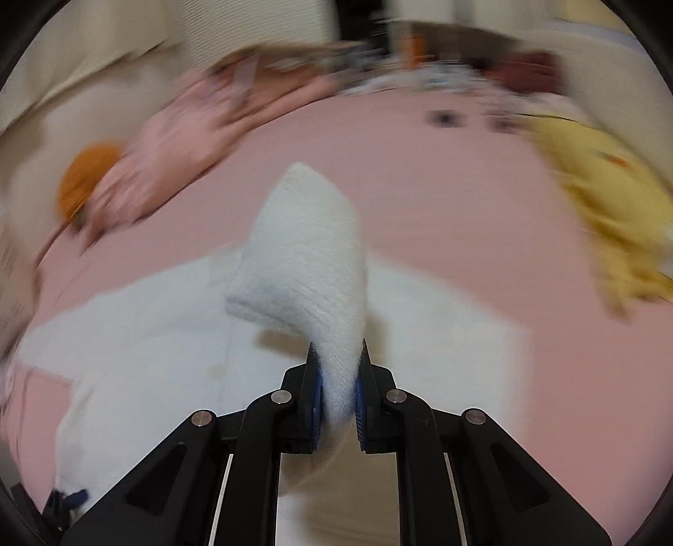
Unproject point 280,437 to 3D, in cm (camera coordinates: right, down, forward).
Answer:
(-1.5, 4.4, 6.2)

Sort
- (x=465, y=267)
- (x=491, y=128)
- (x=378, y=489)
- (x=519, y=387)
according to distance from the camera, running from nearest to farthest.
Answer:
(x=378, y=489)
(x=519, y=387)
(x=465, y=267)
(x=491, y=128)

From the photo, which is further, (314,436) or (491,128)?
(491,128)

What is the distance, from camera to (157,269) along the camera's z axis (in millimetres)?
324

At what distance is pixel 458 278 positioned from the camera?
238 mm

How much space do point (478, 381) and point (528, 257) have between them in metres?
0.176

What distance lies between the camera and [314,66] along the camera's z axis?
2.914 feet

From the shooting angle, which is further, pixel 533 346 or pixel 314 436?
pixel 533 346

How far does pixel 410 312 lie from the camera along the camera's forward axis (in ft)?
0.691

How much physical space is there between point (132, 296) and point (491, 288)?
43.4 cm

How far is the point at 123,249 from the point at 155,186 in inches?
6.29

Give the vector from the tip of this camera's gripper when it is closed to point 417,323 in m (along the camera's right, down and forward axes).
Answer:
(0.066, -0.003, 0.073)

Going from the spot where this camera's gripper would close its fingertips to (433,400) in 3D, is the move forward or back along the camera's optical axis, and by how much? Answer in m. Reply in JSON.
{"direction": "forward", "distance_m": 0.033}

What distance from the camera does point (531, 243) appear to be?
252mm

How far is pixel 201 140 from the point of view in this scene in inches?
20.20

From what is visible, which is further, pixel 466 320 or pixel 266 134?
pixel 266 134

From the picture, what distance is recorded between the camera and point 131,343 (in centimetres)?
22.7

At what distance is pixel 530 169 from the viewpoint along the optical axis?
0.368 m

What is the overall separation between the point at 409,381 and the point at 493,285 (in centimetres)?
13.6

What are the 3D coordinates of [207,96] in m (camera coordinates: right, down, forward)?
(-0.512, -0.743, 0.747)

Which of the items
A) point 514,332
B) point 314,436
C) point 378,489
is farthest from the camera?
point 514,332

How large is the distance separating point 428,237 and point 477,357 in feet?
0.500

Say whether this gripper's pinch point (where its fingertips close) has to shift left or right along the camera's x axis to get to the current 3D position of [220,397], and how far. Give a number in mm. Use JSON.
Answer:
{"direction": "left", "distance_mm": 97}

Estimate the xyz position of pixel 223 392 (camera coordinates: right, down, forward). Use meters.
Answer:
(-0.094, 0.092, 0.188)

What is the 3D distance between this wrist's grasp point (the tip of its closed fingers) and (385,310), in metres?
0.097

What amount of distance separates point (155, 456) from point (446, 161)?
0.504m

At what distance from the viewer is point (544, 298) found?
20.4cm
